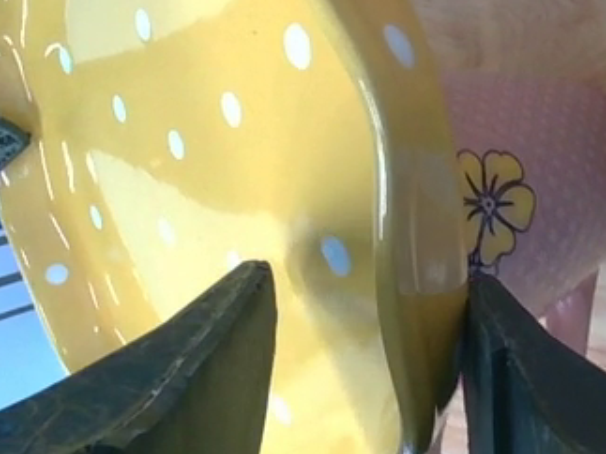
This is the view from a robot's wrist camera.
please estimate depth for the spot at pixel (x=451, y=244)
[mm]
Its depth is about 127 millimeters.
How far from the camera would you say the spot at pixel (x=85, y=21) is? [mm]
It's about 225 millimeters away.
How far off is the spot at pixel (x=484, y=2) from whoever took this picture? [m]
Approximately 0.246 meters.
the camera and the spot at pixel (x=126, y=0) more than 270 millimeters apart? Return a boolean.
false
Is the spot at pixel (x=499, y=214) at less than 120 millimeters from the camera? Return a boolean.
false
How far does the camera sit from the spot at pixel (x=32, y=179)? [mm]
Depth: 261 millimeters.
